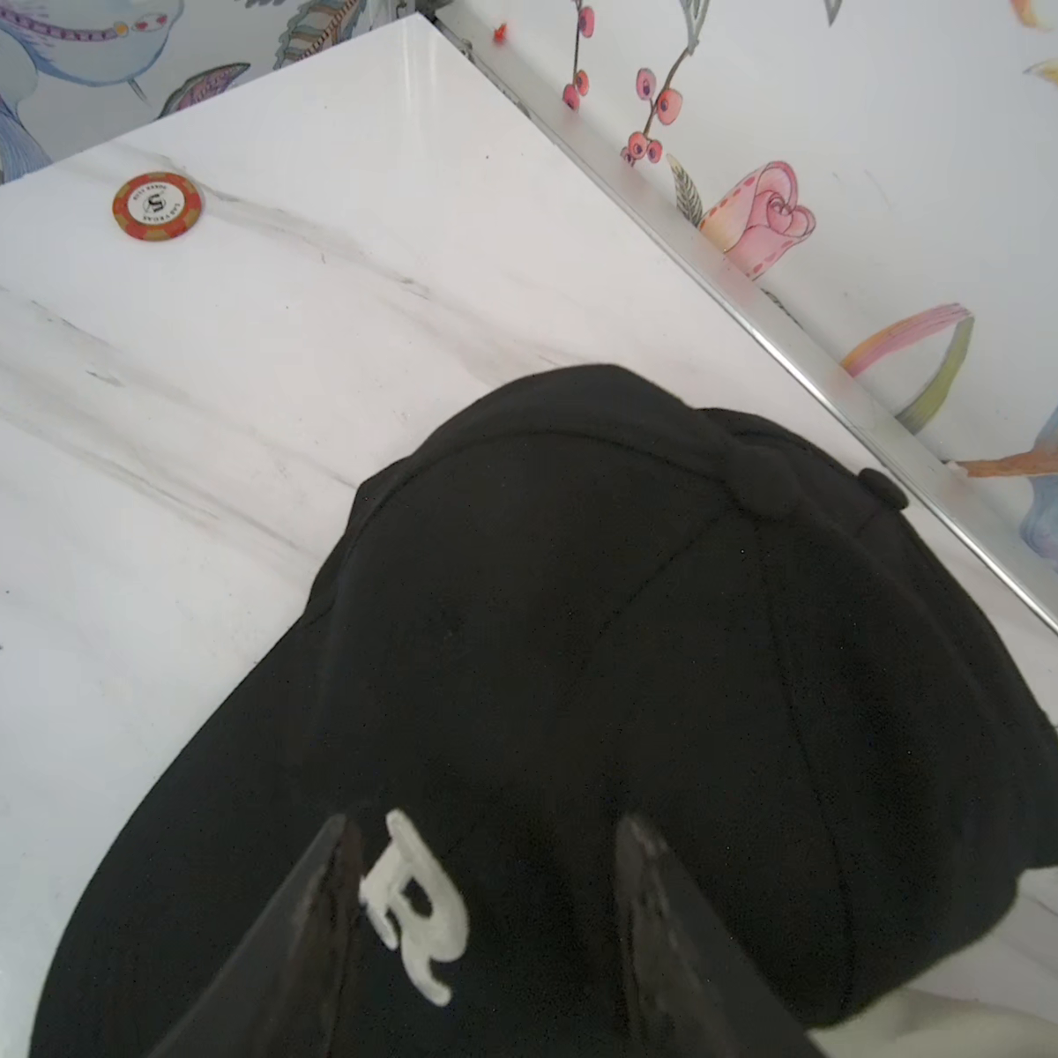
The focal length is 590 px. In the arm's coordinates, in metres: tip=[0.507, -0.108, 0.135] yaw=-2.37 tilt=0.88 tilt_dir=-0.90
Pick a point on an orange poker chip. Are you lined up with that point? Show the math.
Orange poker chip: at (156, 204)
Going straight down, the gripper lands at: (449, 816)
Offset right in the image ≈ -0.148 m
Offset up in the image ≈ 0.253 m
Image right, in the arm's axes = (cos(yaw), sin(yaw)) = (cos(-2.37), sin(-2.37)) = (-0.717, -0.697)
Image up, in the arm's axes = (-sin(yaw), cos(yaw)) = (0.697, -0.717)
Move = offset right * image right + offset up * image up = -0.148 * (-0.717, -0.697) + 0.253 * (0.697, -0.717) = (0.282, -0.078) m
Target = tip + move = (0.507, -0.108) + (0.282, -0.078) = (0.789, -0.186) m
Distance to move = sqrt(0.282^2 + (-0.078)^2) = 0.293 m
Lined up (within 0.02 m)? 0.293 >= 0.02, so no
